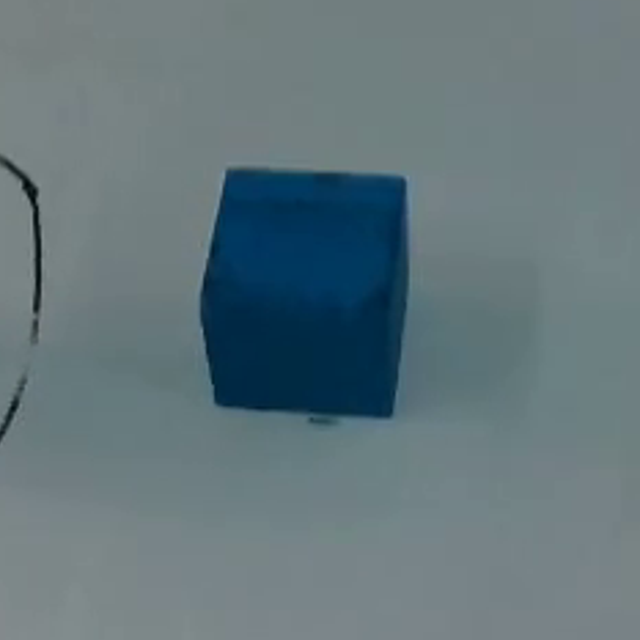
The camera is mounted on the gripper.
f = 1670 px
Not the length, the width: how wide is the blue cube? I'd estimate 5.4 centimetres.
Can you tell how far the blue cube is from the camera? The camera is 44.0 centimetres from the blue cube.
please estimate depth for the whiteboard It's 57.1 centimetres away.
